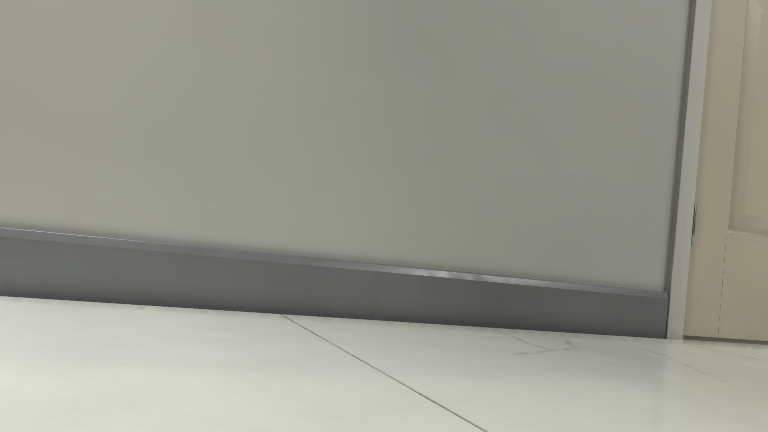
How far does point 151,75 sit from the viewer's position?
3.546 ft

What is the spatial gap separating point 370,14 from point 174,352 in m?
0.75

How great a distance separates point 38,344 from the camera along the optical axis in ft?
2.18

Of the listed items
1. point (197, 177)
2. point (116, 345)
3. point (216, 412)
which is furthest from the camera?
point (197, 177)

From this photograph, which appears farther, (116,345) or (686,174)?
(686,174)

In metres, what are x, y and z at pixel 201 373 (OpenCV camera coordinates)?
(-0.164, 0.142, 0.613)

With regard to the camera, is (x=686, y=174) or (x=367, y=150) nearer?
(x=367, y=150)

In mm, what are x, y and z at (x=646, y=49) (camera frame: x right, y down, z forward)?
(559, -355, 1452)

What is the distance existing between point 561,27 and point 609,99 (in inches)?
7.17

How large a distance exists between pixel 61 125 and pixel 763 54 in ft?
4.92

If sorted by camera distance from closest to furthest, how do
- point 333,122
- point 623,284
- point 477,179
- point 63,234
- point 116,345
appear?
point 116,345 < point 63,234 < point 333,122 < point 477,179 < point 623,284

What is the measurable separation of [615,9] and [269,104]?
0.77m

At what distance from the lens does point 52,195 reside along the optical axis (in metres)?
1.03

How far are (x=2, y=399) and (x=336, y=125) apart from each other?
80.4cm

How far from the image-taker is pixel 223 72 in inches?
44.20

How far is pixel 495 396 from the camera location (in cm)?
65.2

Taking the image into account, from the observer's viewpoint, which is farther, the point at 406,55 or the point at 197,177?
the point at 406,55

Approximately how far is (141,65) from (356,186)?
1.326ft

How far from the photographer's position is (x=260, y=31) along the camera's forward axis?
114.6 centimetres

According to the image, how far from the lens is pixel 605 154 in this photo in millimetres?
1412

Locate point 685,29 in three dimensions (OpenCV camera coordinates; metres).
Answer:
(0.660, -0.408, 1.493)

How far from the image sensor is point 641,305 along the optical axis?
1428mm

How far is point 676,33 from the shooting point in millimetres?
1483
